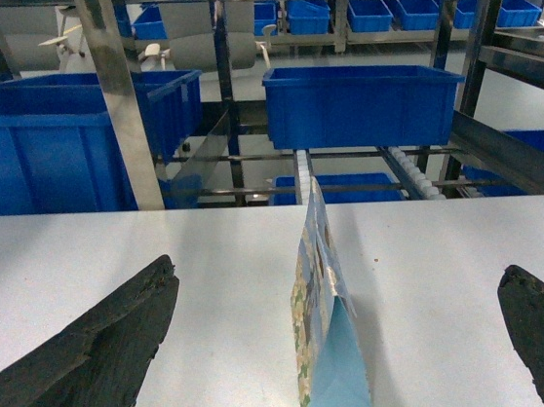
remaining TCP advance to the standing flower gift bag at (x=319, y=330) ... 10.6 centimetres
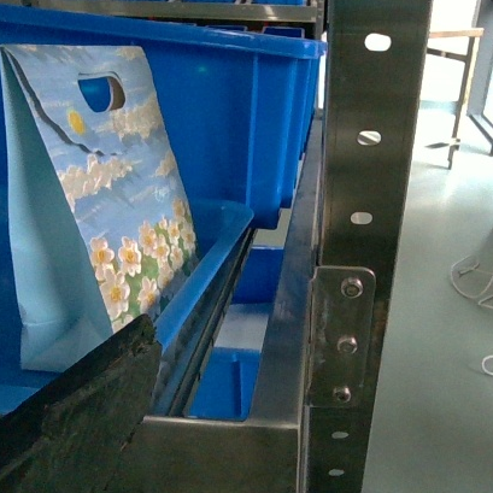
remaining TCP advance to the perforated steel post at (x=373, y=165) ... 16.4 centimetres
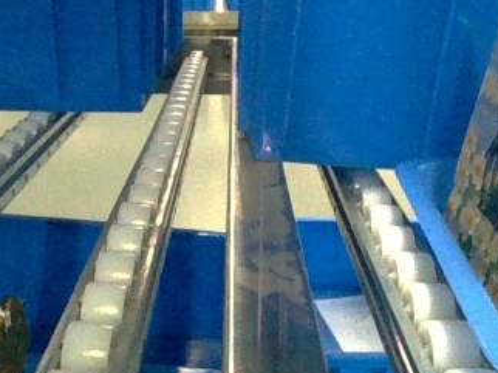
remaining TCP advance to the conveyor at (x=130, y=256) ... 22.4 centimetres
